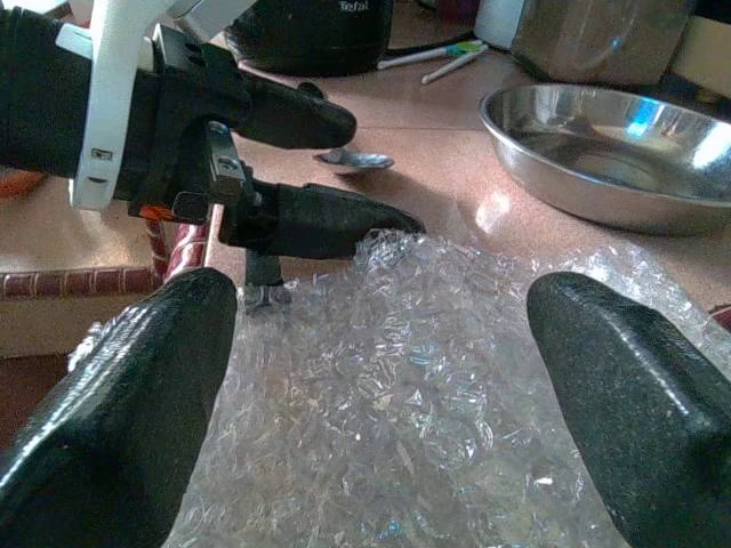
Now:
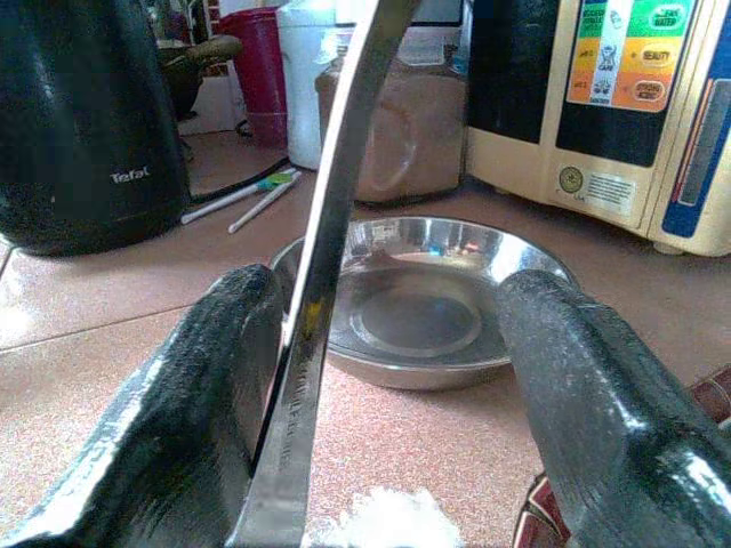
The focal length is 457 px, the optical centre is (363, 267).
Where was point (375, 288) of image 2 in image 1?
[564, 150]
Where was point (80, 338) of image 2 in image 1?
hidden
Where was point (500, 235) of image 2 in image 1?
[713, 124]
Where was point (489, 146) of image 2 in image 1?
[712, 40]
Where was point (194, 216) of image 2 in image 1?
[389, 64]
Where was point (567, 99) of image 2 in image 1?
out of view
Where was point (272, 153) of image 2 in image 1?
[456, 27]
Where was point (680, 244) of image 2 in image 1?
out of view
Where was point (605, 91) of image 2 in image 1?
out of view
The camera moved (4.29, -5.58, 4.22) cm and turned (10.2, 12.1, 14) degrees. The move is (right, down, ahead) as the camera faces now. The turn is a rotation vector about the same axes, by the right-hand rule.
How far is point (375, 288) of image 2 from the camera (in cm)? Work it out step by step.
Match in image 1: (564, 150)
Lens distortion: small
Corrected for the turn = (564, 150) rotated by (-10.2, -12.1, -14) degrees = (432, 208)
Disparity in y = 208 - 288 = -80 px
Pixels from centre = 208 - 267 = -59 px
Depth = (focal length × move down - pixels from centre × move ahead) / disparity = (457 × (-5.58) - (-59) × 4.22) / (-80) = (-2550.06 - (-248.98)) / (-80) = -2301.08 / (-80) = 28.8 cm
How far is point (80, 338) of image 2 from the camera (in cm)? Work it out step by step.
Match in image 1: hidden, so can't triangulate
Depth by eye ≈ 24.9 cm
